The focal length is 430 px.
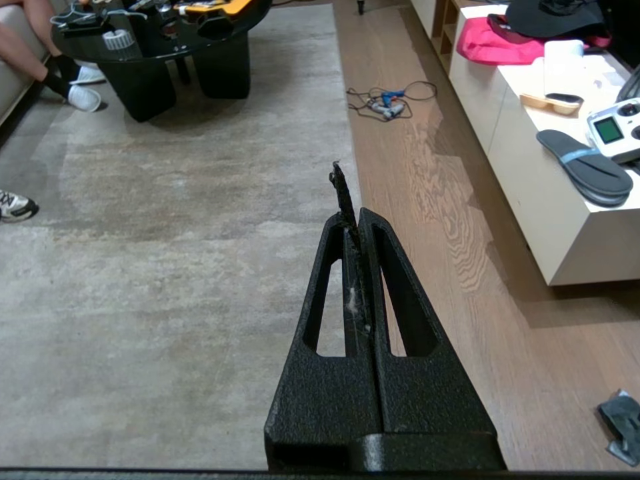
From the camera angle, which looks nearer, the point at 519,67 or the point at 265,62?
the point at 519,67

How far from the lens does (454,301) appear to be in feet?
4.261

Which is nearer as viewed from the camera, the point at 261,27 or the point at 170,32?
the point at 170,32

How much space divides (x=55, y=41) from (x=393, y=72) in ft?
4.895

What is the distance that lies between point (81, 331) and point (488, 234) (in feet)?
4.364

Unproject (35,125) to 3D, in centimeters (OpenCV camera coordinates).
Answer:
(-134.9, -54.5, 203.8)

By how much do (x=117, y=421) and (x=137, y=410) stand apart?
0.056m

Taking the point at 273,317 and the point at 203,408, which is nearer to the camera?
the point at 203,408

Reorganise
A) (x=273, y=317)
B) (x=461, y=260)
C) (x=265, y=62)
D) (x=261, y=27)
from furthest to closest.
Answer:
1. (x=261, y=27)
2. (x=265, y=62)
3. (x=461, y=260)
4. (x=273, y=317)

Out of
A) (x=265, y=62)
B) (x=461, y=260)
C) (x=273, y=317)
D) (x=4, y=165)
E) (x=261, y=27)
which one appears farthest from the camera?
(x=261, y=27)

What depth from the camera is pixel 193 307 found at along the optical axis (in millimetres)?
1328

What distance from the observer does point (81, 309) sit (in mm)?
1343

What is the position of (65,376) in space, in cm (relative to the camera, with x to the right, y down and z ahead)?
(-71.6, 38.4, 120.1)

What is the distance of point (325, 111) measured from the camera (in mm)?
1975

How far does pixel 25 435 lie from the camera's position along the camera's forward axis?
1103mm

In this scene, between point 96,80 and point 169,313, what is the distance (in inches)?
61.04

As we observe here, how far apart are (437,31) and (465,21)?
0.473m

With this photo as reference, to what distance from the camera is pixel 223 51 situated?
1.908m

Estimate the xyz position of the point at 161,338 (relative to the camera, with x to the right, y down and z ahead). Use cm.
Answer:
(-46.6, 28.9, 126.5)

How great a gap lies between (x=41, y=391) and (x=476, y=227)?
1.417 metres

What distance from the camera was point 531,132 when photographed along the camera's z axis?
3.956ft

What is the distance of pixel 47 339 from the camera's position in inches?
50.36

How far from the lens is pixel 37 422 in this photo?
44.24 inches
